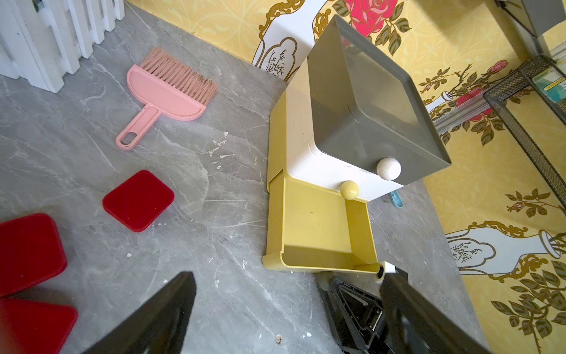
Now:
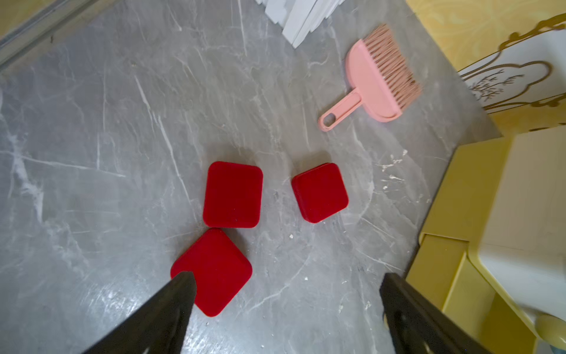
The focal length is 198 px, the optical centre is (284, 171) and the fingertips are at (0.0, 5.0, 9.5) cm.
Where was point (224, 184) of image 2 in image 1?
out of view
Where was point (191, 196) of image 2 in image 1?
out of view
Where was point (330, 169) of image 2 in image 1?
[140, 176]
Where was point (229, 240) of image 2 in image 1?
[34, 302]
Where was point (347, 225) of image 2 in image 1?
[192, 214]
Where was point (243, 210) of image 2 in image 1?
[37, 264]
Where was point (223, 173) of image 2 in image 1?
out of view
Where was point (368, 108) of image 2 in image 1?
[170, 114]
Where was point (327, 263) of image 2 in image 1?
[184, 255]
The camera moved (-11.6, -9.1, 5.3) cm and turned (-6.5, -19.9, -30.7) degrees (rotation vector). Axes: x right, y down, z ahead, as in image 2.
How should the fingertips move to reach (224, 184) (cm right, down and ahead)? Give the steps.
In image 1: out of view, so can't triangulate
Estimated depth ≈ 19.2 cm
Right of the camera = (x - centre x) * depth / focal length = (224 - 284) * 19.2 / 198 = -5.8 cm
Down from the camera = (y - centre y) * depth / focal length = (184 - 171) * 19.2 / 198 = 1.3 cm
From the fingertips = (right, down, depth) - fingertips = (-5.8, 1.3, 19.2) - (0.0, 5.0, 9.5) = (-5.8, -3.7, 9.7) cm
Is that point where the fingertips would close? no
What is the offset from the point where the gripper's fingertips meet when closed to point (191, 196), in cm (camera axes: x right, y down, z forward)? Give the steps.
In image 1: out of view, so can't triangulate
Estimated depth ≈ 19.8 cm
Right of the camera ≈ -9.4 cm
Down from the camera ≈ 2.3 cm
From the fingertips = (right, down, depth) - fingertips = (-9.4, 2.3, 19.8) - (0.0, 5.0, 9.5) = (-9.4, -2.7, 10.3) cm
Is that point where the fingertips would close? no
